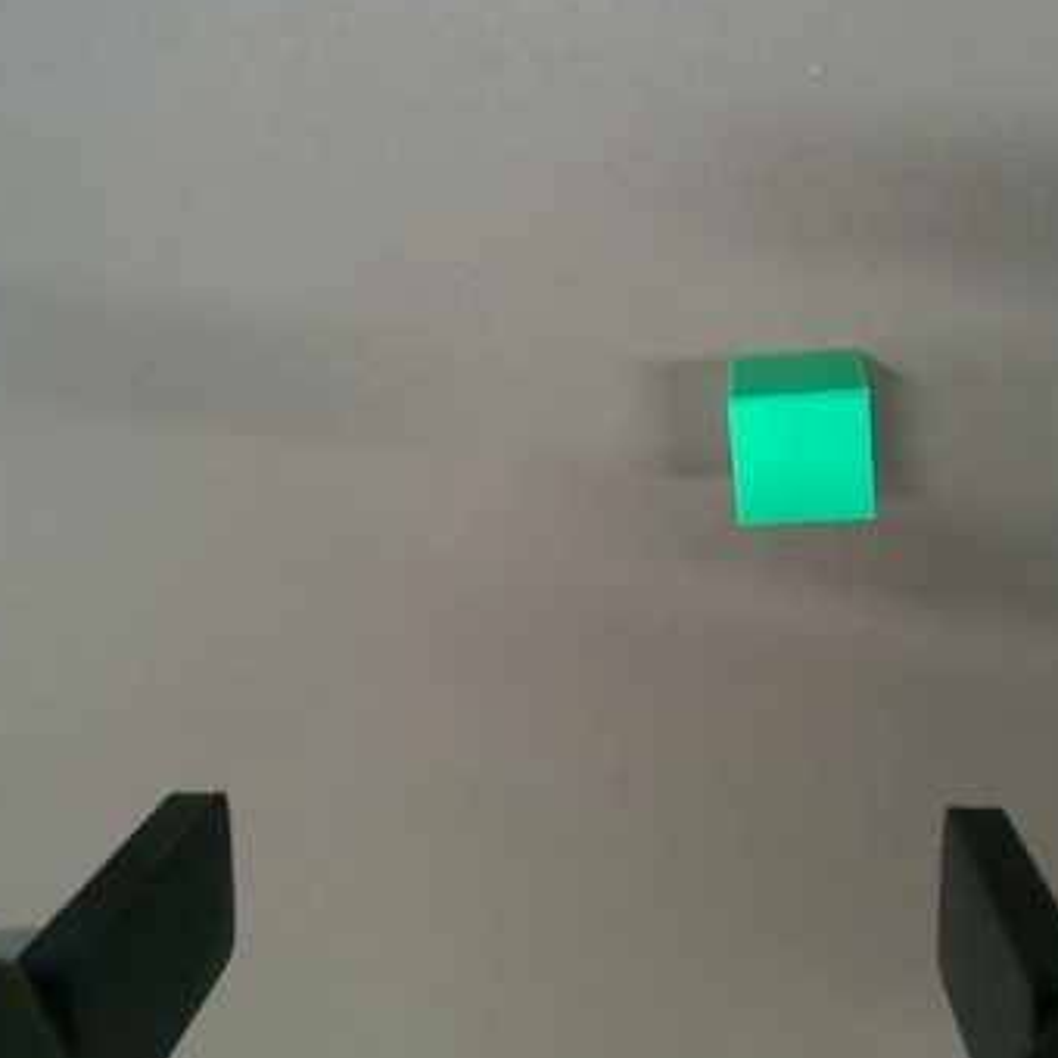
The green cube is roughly 3.3cm across.
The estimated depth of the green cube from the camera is 28.7cm.
